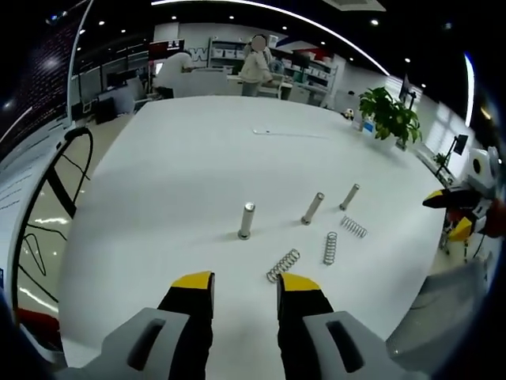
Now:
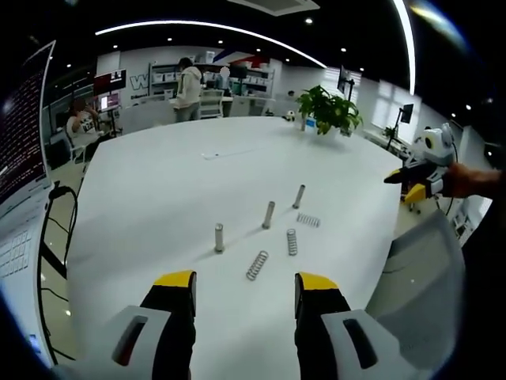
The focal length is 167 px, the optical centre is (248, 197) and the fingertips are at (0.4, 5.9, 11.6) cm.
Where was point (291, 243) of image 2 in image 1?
[329, 249]
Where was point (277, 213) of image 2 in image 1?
[321, 209]
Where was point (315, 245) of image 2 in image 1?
[354, 259]
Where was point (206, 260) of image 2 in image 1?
[226, 244]
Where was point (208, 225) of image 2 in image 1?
[238, 203]
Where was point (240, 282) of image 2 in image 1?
[259, 281]
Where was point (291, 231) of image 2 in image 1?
[332, 235]
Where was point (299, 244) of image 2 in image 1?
[337, 252]
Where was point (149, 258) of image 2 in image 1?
[161, 225]
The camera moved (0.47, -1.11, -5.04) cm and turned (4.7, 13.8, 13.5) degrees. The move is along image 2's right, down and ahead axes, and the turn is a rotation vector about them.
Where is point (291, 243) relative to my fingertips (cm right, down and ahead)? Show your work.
Same point in image 1: (329, 249)
Lens distortion: too large to triangulate
Depth by eye ≈ 28.8 cm
Right of the camera ≈ 7.7 cm
Down from the camera ≈ 8.4 cm
Offset = (right, down, depth) − fingertips = (7.7, 8.4, 28.8) − (0.4, 5.9, 11.6) = (7.3, 2.5, 17.2) cm
If I closed now, would that point be between the fingertips? no
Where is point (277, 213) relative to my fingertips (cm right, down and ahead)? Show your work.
Same point in image 1: (321, 209)
Lens distortion: small
Without the rotation = (321, 209) rotated by (-4.7, -13.8, -13.5) degrees = (280, 210)
Parallax in x = 280 − 277 = 3 px, too small to triangulate
Depth by eye ≈ 35.4 cm
Right of the camera = (x − centre x) × depth / focal length = (277 − 248) × 35.4 / 167 = 6.1 cm
Down from the camera = (y − centre y) × depth / focal length = (213 − 197) × 35.4 / 167 = 3.4 cm
Offset = (right, down, depth) − fingertips = (6.1, 3.4, 35.4) − (0.4, 5.9, 11.6) = (5.7, -2.5, 23.8) cm
If I closed now, would that point be between the fingertips? no
